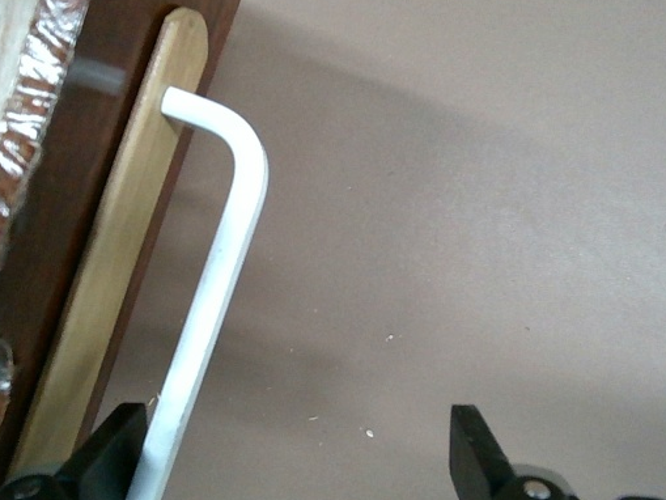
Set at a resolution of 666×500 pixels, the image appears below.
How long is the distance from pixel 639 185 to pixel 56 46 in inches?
11.26

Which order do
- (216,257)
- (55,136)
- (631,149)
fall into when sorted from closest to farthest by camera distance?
(55,136)
(216,257)
(631,149)

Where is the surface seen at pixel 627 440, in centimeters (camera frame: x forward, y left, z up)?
(27.6, -16.0, -10.4)

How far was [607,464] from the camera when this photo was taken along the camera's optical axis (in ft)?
0.91

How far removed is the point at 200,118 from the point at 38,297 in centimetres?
5.7

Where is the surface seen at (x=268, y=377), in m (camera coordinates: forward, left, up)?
(0.281, 0.035, -0.070)

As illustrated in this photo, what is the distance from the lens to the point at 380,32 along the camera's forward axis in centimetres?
28.0

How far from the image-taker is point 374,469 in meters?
0.28

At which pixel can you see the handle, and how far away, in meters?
[219, 261], 0.126 meters

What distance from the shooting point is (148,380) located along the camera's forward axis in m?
0.28

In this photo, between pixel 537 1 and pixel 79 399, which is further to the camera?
pixel 537 1

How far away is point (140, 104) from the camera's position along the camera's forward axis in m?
0.13

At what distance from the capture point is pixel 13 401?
115 millimetres

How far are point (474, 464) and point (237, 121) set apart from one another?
0.10 m

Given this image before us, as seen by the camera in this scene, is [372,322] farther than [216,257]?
Yes

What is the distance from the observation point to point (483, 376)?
0.28 metres

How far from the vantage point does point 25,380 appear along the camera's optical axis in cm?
11.8

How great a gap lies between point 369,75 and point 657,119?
0.527 ft
